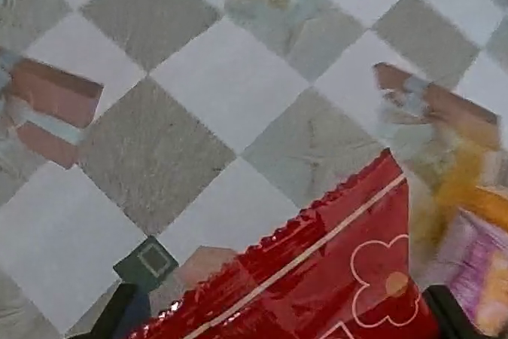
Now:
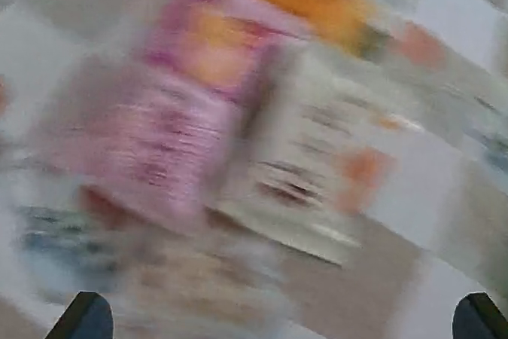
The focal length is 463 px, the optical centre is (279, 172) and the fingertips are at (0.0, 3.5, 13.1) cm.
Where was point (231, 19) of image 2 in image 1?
[507, 270]
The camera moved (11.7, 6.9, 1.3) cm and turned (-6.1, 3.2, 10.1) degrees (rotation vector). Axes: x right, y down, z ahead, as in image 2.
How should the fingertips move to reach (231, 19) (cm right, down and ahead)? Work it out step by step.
Same point in image 1: (507, 270)
Lens distortion: too large to triangulate
Depth by eye ~ 18.3 cm
Right of the camera ~ -2.0 cm
Down from the camera ~ -6.3 cm
Offset = (right, down, depth) - fingertips = (-2.0, -6.3, 18.3) - (0.0, 3.5, 13.1) = (-2.0, -9.8, 5.2) cm
Between the fingers? no
